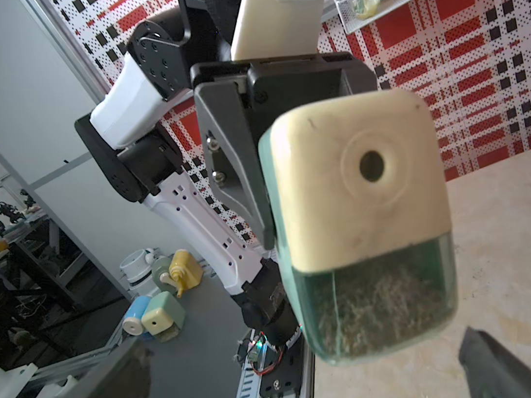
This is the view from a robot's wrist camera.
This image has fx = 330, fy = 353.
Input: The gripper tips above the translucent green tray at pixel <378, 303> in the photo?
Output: No.
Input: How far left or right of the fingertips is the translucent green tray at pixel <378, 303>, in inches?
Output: 0.9 in to the right.
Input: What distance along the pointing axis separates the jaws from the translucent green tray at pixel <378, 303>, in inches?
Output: 0.4 in.
